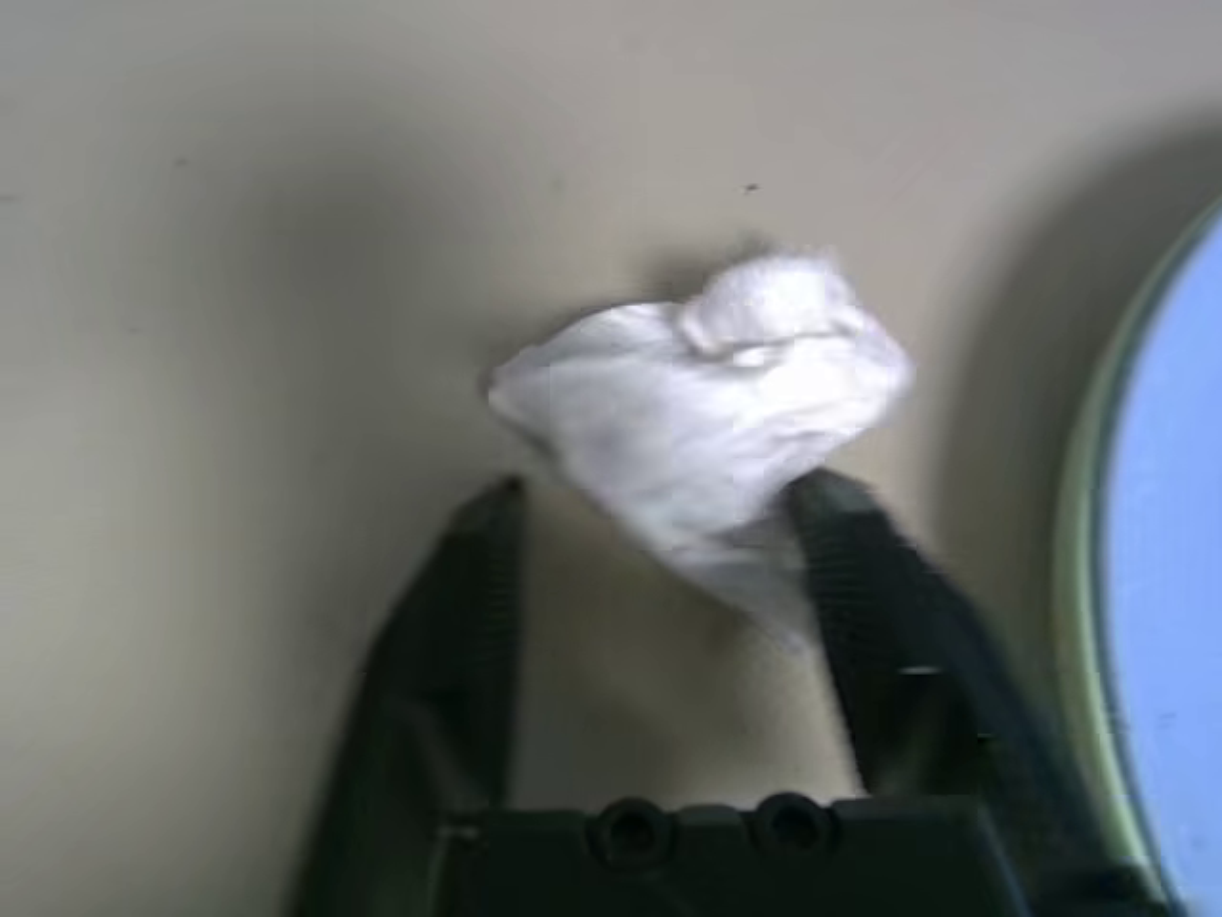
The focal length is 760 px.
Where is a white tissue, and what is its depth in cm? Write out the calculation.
Pixel: (680, 411)
Endpoints: (628, 529), (846, 286)
Span in the image = √((846 - 628)² + (529 - 286)²) = 326 px
Physical span ≈ 5.0 cm
Depth = focal length × physical span / span in the image = 760 × 5.0 / 326 = 11.7 cm
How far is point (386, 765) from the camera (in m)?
0.072
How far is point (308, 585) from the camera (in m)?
0.124
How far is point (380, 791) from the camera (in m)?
0.070
